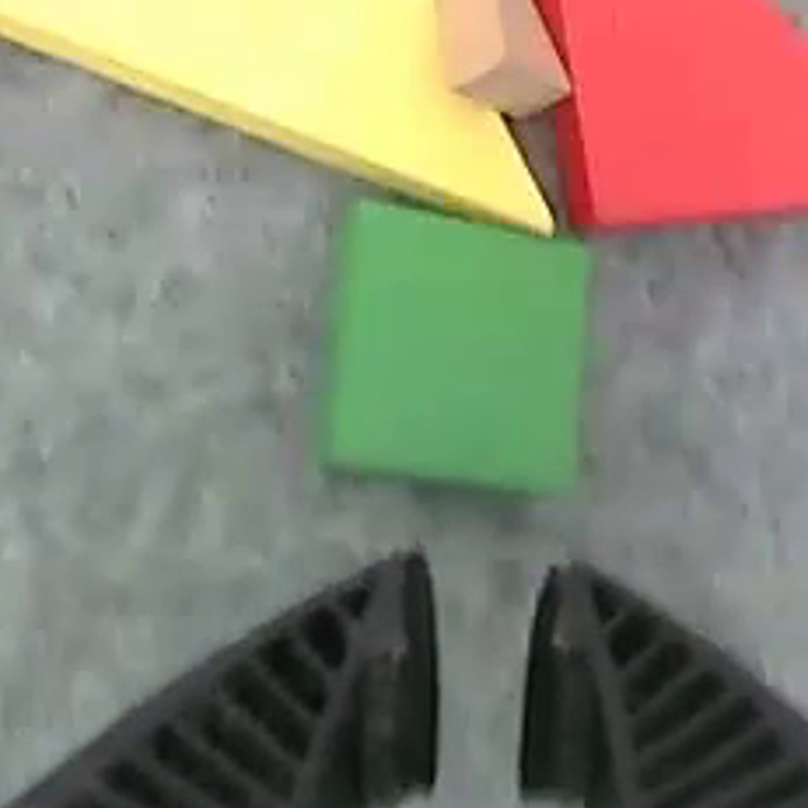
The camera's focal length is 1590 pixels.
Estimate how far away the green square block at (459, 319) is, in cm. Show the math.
Actual size ≈ 3.5 cm
Endpoints: (443, 483), (469, 225)
Size in the image = √((469 - 443)² + (483 - 225)²) = 259 px
Depth = focal length × actual size / size in the image = 1590 × 3.5 / 259 = 21.5 cm
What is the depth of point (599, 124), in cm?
23.2
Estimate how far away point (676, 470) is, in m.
0.23
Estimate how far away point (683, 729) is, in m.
0.11
